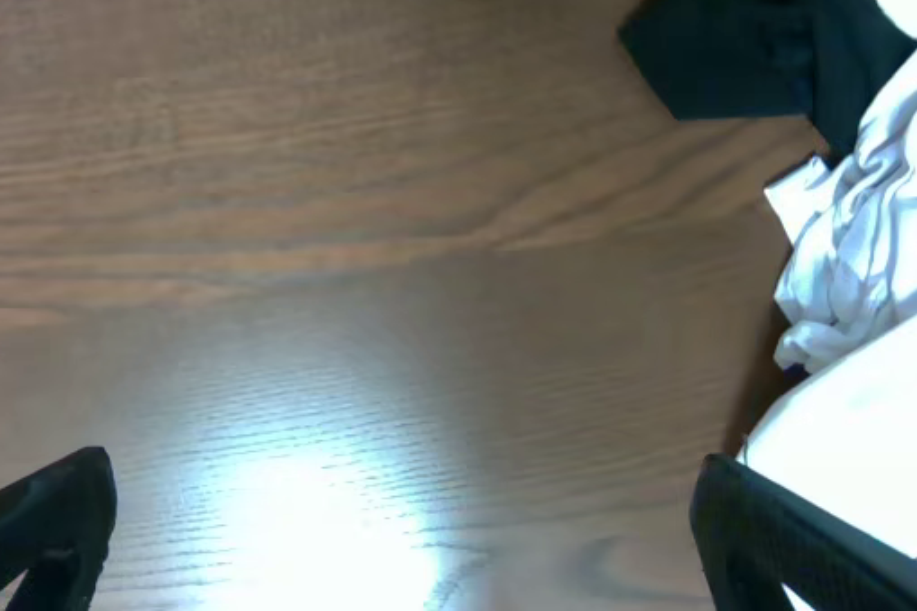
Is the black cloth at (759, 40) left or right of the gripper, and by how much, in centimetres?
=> Right by 19.0 centimetres.
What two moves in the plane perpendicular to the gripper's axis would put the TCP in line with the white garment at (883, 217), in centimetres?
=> Right by 24.4 centimetres, down by 2.1 centimetres.
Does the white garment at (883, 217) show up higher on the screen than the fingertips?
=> Yes.
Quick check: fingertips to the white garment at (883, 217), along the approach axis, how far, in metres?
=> 0.213 metres.
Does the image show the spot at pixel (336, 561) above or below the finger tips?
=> Below.
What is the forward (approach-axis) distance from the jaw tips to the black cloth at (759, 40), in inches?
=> 10.6 inches.
